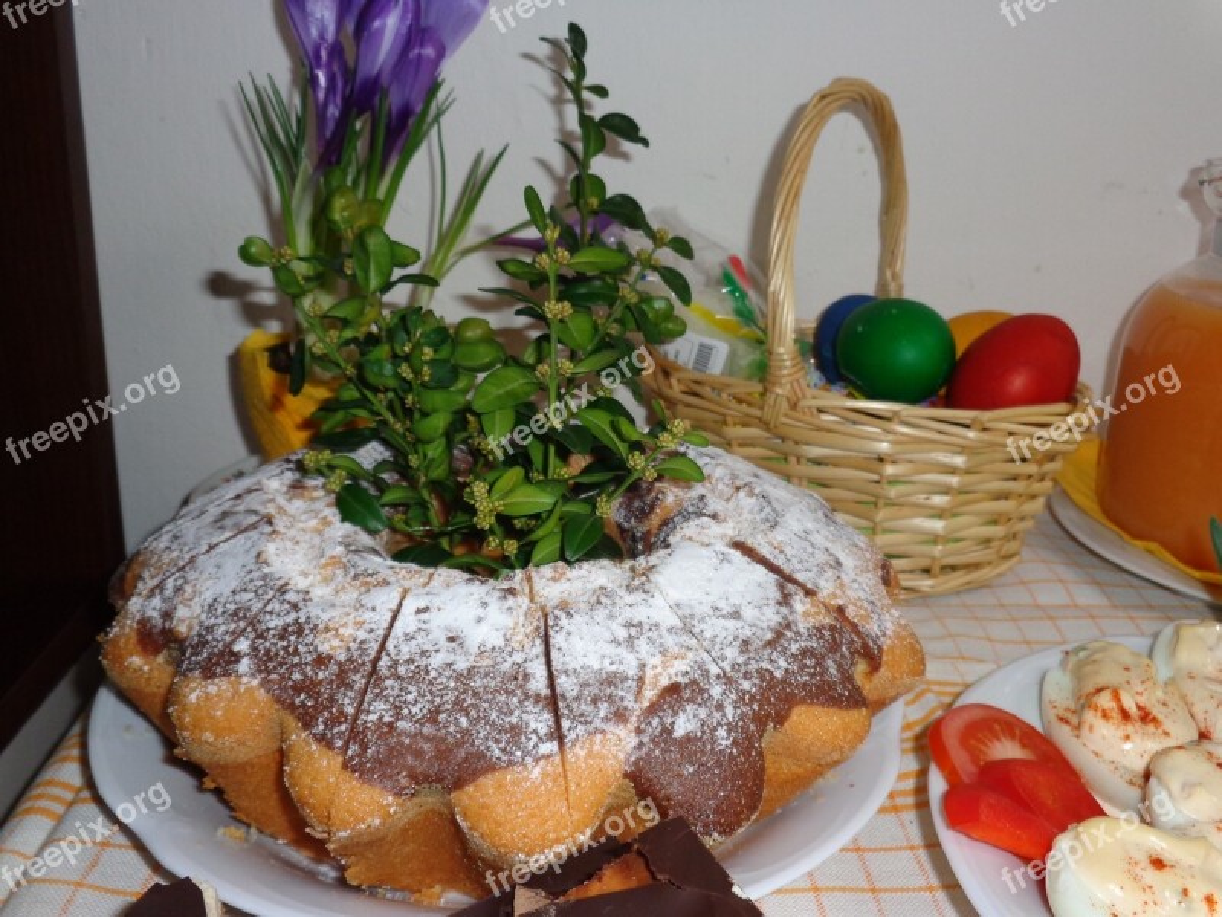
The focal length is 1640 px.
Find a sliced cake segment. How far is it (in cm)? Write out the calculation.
Position in the image: (452, 738)
Edges: (397, 882), (492, 583)
Size in pixels = sqrt((492 - 397)^2 + (882 - 583)^2) = 314 px
Physical size: about 9.2 cm
Distance = focal length * physical size / size in pixels = 1640 * 9.2 / 314 = 48.1 cm
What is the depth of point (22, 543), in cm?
82.1
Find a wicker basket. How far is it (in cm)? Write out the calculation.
Position in the image: (865, 442)
Edges: (787, 153), (970, 584)
Size in pixels = sqrt((970 - 787)^2 + (584 - 153)^2) = 468 px
Physical size: about 19.3 cm
Distance = focal length * physical size / size in pixels = 1640 * 19.3 / 468 = 67.6 cm
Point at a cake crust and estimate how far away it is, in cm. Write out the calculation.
Position in the image: (506, 670)
Edges: (121, 688), (921, 657)
Size in pixels = sqrt((921 - 121)^2 + (688 - 657)^2) = 801 px
Physical size: about 24.5 cm
Distance = focal length * physical size / size in pixels = 1640 * 24.5 / 801 = 50.2 cm
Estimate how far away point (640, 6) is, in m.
0.761
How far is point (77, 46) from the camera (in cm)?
77.0
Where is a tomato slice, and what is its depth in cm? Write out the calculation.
Position in the image: (986, 742)
Edges: (929, 738), (1056, 746)
Size in pixels = sqrt((1056 - 929)^2 + (746 - 738)^2) = 127 px
Physical size: about 4.3 cm
Distance = focal length * physical size / size in pixels = 1640 * 4.3 / 127 = 55.5 cm
